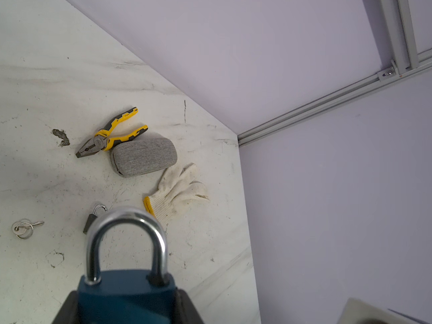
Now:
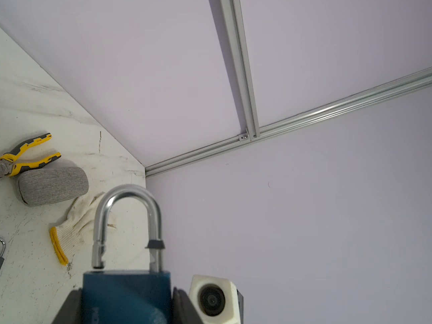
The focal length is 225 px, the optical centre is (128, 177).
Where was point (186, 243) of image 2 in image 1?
[297, 218]
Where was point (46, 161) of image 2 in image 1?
[135, 134]
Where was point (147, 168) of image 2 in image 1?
[240, 136]
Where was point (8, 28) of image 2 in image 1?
[91, 13]
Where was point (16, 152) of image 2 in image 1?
[109, 128]
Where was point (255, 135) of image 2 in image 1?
[410, 67]
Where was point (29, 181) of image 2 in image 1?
[122, 153]
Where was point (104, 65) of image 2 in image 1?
[185, 25]
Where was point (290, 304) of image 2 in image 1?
out of view
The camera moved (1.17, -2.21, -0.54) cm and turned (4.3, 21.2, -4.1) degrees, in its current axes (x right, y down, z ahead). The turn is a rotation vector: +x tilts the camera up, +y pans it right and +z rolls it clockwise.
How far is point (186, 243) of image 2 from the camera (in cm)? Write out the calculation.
Match in image 1: (297, 218)
Lens distortion: small
Corrected for the turn = (297, 218) rotated by (-4.3, -21.2, 4.1) degrees = (190, 235)
Shift in y = 235 - 243 = -8 px, too small to triangulate
Depth ~ 73.9 cm
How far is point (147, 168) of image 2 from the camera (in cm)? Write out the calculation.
Match in image 1: (240, 136)
Lens distortion: small
Corrected for the turn = (240, 136) rotated by (-4.3, -21.2, 4.1) degrees = (150, 161)
Shift in y = 161 - 168 = -7 px, too small to triangulate
Depth ~ 89.6 cm
